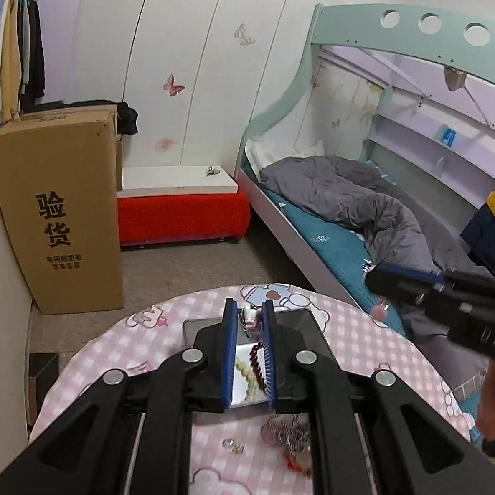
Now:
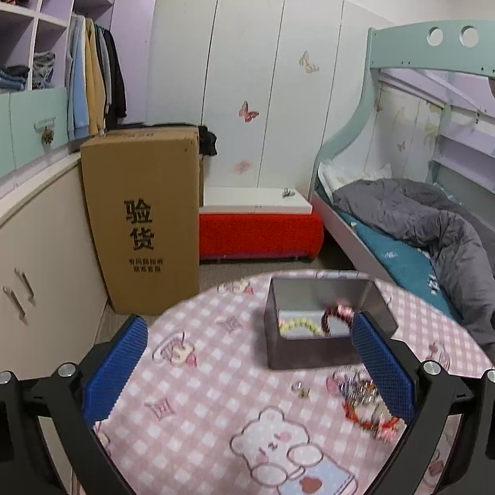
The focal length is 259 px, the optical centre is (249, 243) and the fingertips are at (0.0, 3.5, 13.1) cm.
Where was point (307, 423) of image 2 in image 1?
[246, 479]
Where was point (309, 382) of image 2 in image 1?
[242, 434]
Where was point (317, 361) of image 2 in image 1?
[249, 410]
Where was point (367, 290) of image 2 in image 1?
[302, 320]
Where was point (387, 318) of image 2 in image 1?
[322, 345]
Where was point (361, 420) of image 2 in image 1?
[305, 468]
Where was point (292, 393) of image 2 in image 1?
[225, 450]
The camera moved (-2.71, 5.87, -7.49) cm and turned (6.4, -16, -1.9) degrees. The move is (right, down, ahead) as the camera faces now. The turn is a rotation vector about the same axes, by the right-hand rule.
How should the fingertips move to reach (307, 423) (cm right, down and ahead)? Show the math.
In image 1: (246, 479)
Lens distortion: too large to triangulate
Estimated depth: about 21.2 cm
Right of the camera: about 5.9 cm
Down from the camera: about 18.4 cm
Offset = (right, down, depth) - fingertips = (5.9, 18.4, 21.2) - (0.0, 3.5, 13.1) = (5.9, 14.9, 8.1) cm
Between the fingers? no
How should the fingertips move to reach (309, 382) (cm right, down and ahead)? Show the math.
In image 1: (242, 434)
Lens distortion: too large to triangulate
Estimated depth: about 25.7 cm
Right of the camera: about 6.7 cm
Down from the camera: about 15.7 cm
Offset = (right, down, depth) - fingertips = (6.7, 15.7, 25.7) - (0.0, 3.5, 13.1) = (6.7, 12.2, 12.6) cm
Between the fingers? no
